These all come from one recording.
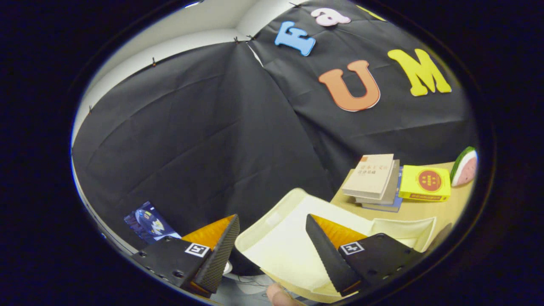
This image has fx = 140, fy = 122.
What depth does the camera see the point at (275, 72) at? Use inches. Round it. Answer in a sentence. It's about 32 inches away.
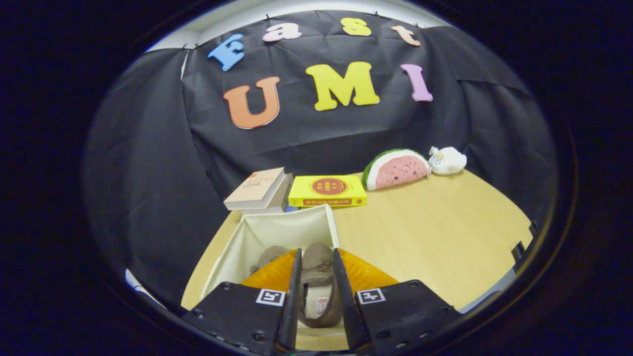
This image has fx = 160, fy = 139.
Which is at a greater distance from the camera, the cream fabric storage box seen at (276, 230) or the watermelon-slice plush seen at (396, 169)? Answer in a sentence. The watermelon-slice plush, it's more distant.
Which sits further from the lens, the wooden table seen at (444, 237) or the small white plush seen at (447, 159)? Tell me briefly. The small white plush.
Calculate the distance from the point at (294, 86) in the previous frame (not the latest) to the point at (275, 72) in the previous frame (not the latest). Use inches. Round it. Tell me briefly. approx 8 inches
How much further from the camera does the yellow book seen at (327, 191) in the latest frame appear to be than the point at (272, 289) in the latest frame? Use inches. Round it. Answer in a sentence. The yellow book seen at (327, 191) in the latest frame sits 18 inches further back.
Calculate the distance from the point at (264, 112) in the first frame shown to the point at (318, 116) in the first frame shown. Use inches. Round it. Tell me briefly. Estimated: 14 inches.
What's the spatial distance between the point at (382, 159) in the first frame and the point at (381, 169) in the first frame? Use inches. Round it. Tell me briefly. Approximately 3 inches.
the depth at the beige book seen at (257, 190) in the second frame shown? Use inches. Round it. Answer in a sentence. Its depth is about 20 inches.
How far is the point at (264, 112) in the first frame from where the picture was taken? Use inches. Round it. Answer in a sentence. That's 33 inches.
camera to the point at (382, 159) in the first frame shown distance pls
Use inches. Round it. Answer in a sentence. The camera is 19 inches from the point at (382, 159) in the first frame shown.
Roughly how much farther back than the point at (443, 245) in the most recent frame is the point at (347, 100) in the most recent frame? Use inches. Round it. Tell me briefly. Around 18 inches deeper.
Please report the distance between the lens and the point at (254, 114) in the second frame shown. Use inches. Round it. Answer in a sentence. It's about 28 inches away.
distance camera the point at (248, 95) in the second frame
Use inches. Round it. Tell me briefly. 26 inches, roughly.
